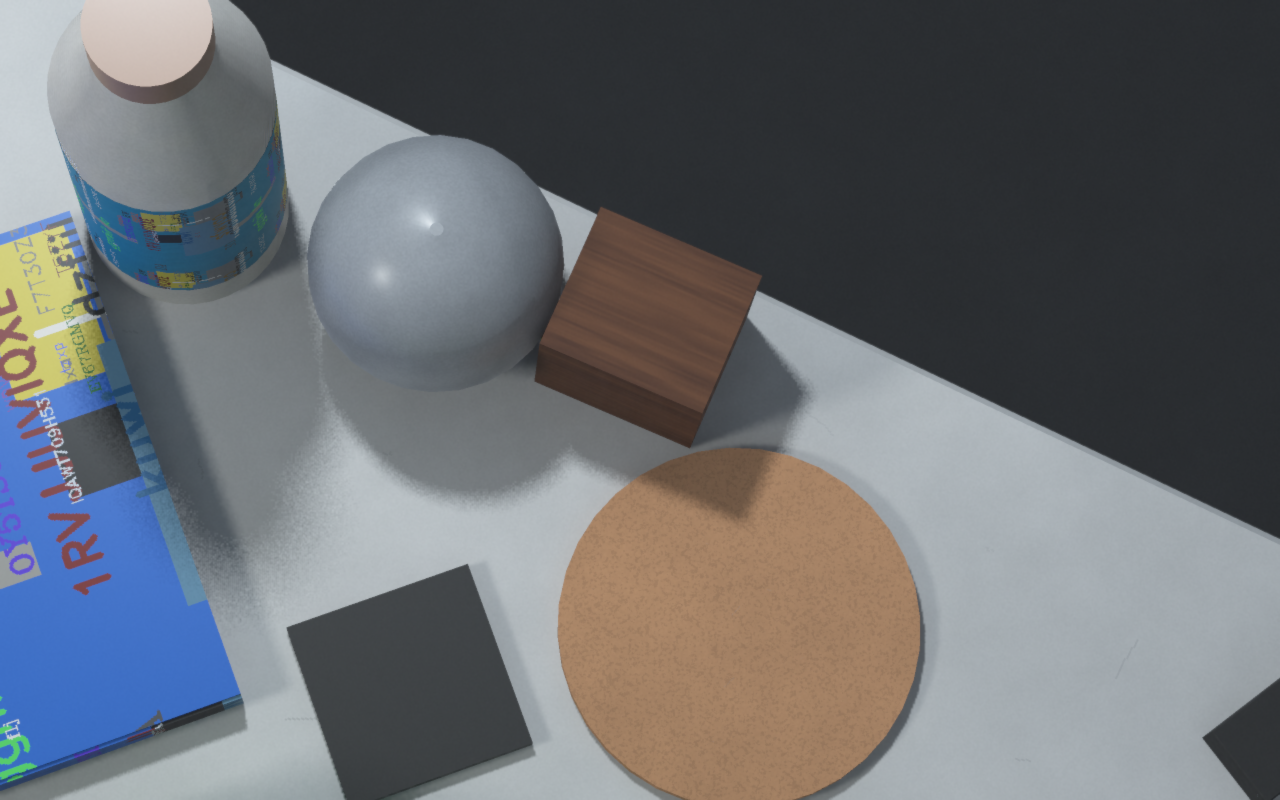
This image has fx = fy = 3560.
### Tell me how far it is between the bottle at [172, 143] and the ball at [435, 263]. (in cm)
approximately 8.4 centimeters

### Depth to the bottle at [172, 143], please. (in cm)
approximately 83.7 centimeters

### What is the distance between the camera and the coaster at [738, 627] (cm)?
approximately 93.7 centimeters

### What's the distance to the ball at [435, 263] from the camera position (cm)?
approximately 89.0 centimeters

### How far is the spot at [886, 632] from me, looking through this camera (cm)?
approximately 93.9 centimeters

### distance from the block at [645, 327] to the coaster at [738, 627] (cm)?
approximately 8.5 centimeters

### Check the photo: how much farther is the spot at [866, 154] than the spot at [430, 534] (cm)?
approximately 77.5 centimeters

